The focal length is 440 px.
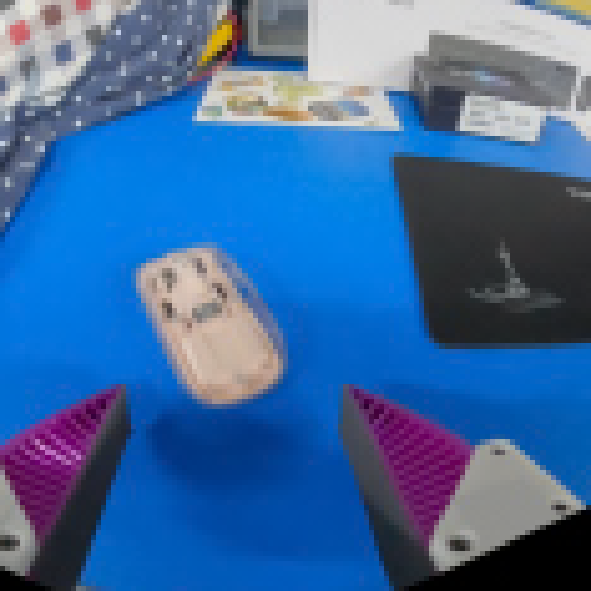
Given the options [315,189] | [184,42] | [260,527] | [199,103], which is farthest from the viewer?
[199,103]

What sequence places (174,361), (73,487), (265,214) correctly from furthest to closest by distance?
(265,214)
(174,361)
(73,487)

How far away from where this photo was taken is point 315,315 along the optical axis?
0.858ft

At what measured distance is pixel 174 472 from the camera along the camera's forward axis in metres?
0.191

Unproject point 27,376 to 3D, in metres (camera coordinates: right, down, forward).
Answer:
(-0.146, 0.051, 0.213)

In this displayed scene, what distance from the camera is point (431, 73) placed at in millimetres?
412

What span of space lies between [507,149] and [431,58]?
13.7 centimetres

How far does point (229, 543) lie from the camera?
0.560 feet

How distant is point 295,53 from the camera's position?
0.520m

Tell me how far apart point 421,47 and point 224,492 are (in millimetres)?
488

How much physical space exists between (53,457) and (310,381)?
14.8cm

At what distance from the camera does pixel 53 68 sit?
329mm

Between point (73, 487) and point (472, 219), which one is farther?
point (472, 219)

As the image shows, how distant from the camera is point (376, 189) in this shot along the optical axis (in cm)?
35.1

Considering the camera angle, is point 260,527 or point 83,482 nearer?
point 83,482

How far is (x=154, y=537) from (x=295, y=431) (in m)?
0.085

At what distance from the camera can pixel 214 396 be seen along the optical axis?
212mm

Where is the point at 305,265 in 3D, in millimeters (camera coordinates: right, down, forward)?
(7, -19, 289)

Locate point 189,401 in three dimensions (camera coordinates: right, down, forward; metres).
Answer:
(-0.052, 0.055, 0.218)

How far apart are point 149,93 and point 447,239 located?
335mm

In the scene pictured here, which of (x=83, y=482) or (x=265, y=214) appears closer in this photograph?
(x=83, y=482)

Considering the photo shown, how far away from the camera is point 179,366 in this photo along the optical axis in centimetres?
22.1

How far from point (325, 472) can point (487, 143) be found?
38.0cm
